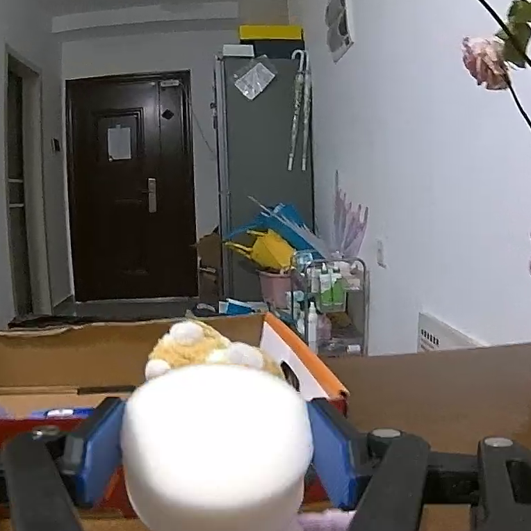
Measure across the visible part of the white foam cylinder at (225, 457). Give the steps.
Real size ≈ 4.7 cm
Edges: (122, 457), (311, 457)
Size in pixels = 311 − 122 = 189 px
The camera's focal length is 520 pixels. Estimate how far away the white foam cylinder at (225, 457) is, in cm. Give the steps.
Distance from the camera = focal length × real size ÷ size in pixels = 520 × 4.7 ÷ 189 = 12.9 cm
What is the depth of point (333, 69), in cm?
225.2
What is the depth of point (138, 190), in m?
4.61
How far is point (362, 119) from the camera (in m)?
1.91
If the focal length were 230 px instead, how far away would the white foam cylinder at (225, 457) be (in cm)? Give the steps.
Distance from the camera = focal length × real size ÷ size in pixels = 230 × 4.7 ÷ 189 = 5.7 cm
